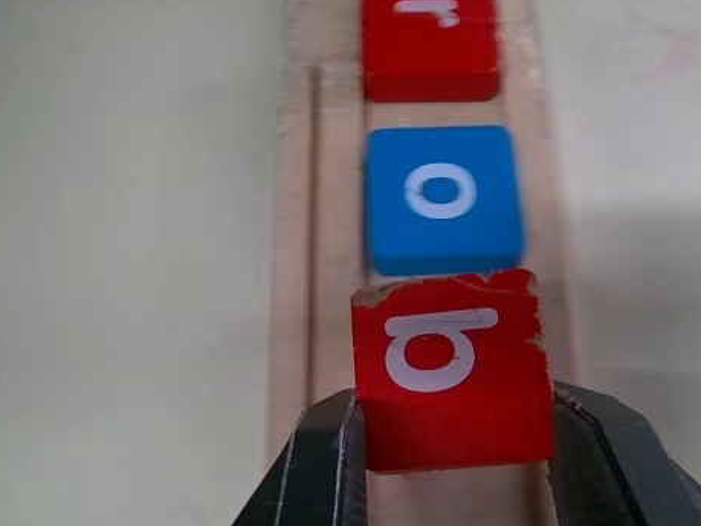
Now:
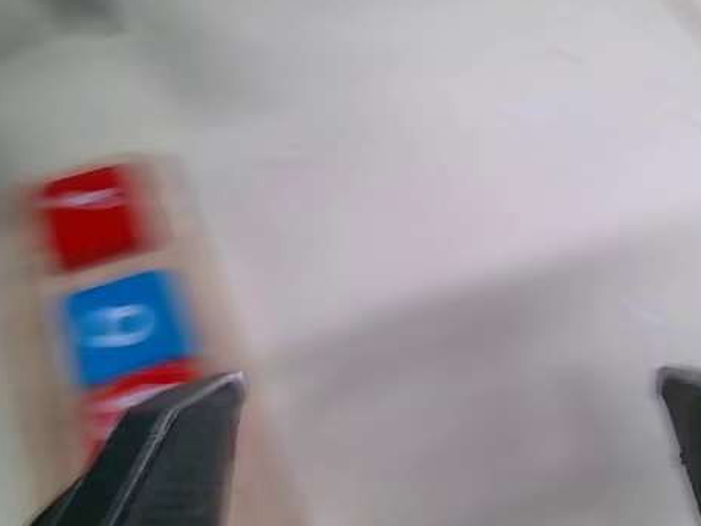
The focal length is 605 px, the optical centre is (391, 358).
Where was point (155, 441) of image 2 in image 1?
on the gripper
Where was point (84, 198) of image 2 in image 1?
[415, 7]
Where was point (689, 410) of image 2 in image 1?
on the gripper
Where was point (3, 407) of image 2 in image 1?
[267, 249]
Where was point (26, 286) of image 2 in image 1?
[320, 104]
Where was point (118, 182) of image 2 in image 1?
out of view
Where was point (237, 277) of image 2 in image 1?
[582, 167]
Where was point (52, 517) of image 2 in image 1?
on the gripper
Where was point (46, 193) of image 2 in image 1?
out of view
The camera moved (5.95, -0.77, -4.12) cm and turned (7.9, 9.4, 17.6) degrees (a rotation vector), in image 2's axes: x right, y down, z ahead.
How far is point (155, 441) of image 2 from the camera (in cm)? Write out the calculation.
Match in image 1: it moves with the camera, so can't triangulate
Depth by eye ~ 6.9 cm
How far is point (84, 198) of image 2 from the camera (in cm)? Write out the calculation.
Match in image 1: (415, 7)
Lens distortion: small
Without the rotation = (415, 7) rotated by (-7.9, -9.4, -17.6) degrees = (228, 127)
Disparity in x = 228 - 84 = 144 px
Pixels from centre = 228 - 391 = -163 px
Depth = (focal length * move right - pixels from centre * move ahead) / disparity = (605 * 5.95 - (-163) * (-4.12)) / 144 = (3599.75 - 671.56) / 144 = 2928.19 / 144 = 20.3 cm
